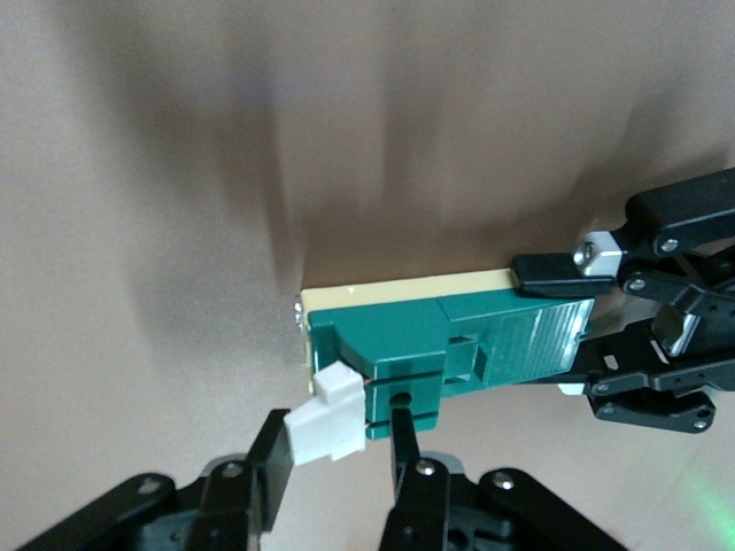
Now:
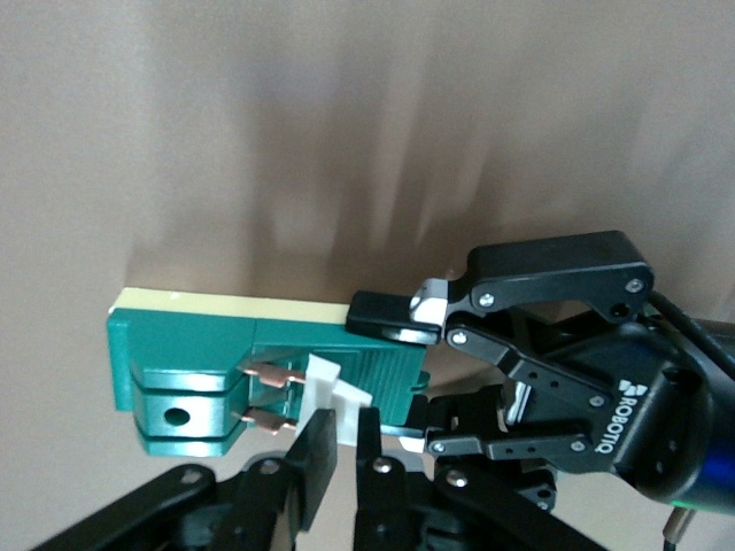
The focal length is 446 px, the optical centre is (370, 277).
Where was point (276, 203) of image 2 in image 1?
[440, 183]
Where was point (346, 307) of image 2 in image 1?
[506, 271]
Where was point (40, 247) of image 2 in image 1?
[222, 265]
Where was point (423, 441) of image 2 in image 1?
[583, 385]
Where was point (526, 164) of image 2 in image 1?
[672, 103]
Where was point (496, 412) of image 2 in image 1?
[652, 346]
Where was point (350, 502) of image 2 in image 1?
[493, 451]
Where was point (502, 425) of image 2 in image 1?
[663, 357]
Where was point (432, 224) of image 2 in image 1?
[581, 178]
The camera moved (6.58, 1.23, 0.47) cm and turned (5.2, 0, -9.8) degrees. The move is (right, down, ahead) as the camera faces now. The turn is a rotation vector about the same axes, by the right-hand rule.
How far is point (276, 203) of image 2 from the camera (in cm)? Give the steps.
Same point in image 1: (440, 183)
Lens distortion: small
With the camera's turn undone = (440, 183) rotated by (-5.2, 0, 9.8) degrees = (450, 237)
Parallax in x = 450 - 276 = 174 px
Pixels from centre = 450 - 370 = 80 px
Depth = (focal length × move right - pixels from centre × move ahead) / parallax = (446 × 6.58 - 80 × 0.47) / 174 = (2934.68 - 37.6) / 174 = 2897.08 / 174 = 16.6 cm
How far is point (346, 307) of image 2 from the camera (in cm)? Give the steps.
Same point in image 1: (506, 271)
Lens distortion: small
With the camera's turn undone = (506, 271) rotated by (-5.2, 0, 9.8) degrees = (502, 335)
Parallax in x = 502 - 346 = 156 px
Pixels from centre = 502 - 370 = 132 px
Depth = (focal length × move right - pixels from centre × move ahead) / parallax = (446 × 6.58 - 132 × 0.47) / 156 = (2934.68 - 62.04) / 156 = 2872.64 / 156 = 18.4 cm
